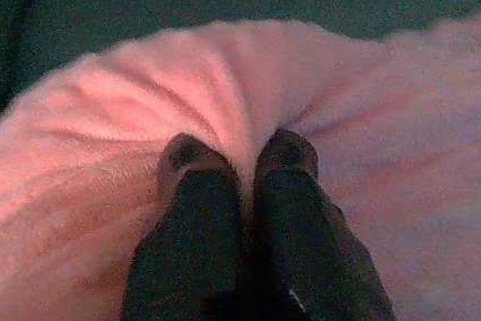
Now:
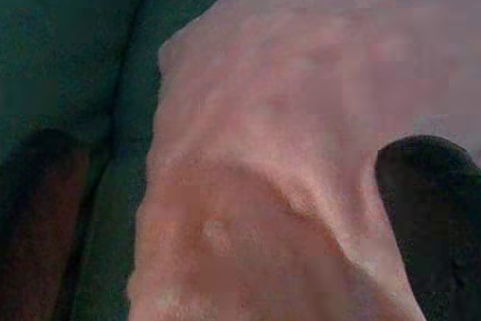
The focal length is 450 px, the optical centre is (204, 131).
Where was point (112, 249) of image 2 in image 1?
out of view
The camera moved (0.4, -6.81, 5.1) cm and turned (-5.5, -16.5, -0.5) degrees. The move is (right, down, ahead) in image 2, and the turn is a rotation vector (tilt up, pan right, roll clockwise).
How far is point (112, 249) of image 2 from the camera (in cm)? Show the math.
Same point in image 1: out of view, so can't triangulate
Depth by eye ~ 21.3 cm
